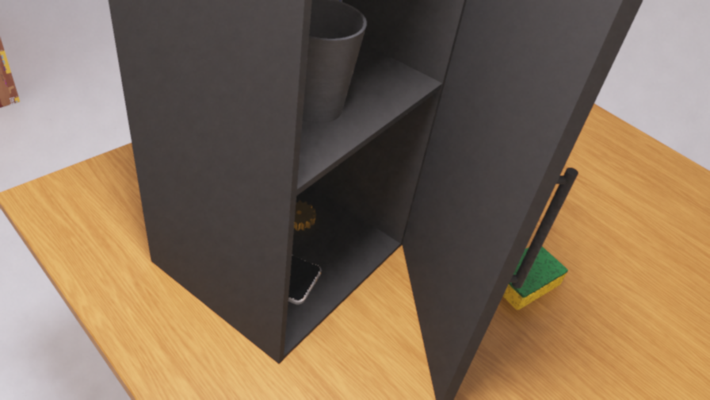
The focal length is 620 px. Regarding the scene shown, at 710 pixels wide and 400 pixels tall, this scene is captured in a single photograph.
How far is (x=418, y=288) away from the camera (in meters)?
0.86

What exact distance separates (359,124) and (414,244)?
274 mm

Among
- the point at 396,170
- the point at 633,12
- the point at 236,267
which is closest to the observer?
the point at 633,12

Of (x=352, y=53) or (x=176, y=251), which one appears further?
(x=176, y=251)

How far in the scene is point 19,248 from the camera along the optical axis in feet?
6.40

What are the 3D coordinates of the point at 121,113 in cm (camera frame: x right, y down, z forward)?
(-94.3, -35.1, 249.0)

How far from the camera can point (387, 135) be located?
857 mm

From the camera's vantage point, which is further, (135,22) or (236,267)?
(236,267)

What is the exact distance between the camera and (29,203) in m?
0.93

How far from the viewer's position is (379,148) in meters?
0.88

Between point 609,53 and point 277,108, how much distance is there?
0.27 meters

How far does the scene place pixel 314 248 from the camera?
928 mm

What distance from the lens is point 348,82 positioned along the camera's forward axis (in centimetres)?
64.4

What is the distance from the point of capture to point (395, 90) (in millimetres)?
729

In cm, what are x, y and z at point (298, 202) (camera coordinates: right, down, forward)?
(-9.0, 0.4, 97.5)

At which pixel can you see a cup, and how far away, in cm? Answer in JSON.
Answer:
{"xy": [330, 58], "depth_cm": 59.9}

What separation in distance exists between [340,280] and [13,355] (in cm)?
125.1

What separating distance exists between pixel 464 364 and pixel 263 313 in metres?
0.24
